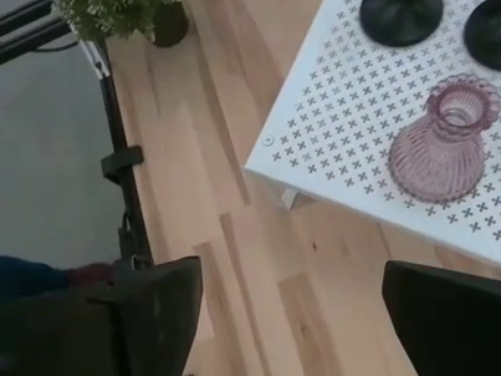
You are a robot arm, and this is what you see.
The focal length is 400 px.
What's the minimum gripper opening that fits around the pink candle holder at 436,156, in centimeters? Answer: 5.6 centimeters, roughly.
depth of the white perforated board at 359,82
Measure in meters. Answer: Close to 0.343 meters.
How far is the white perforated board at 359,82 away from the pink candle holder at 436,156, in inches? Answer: Around 4.2 inches.
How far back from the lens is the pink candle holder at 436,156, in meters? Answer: 0.272 meters.
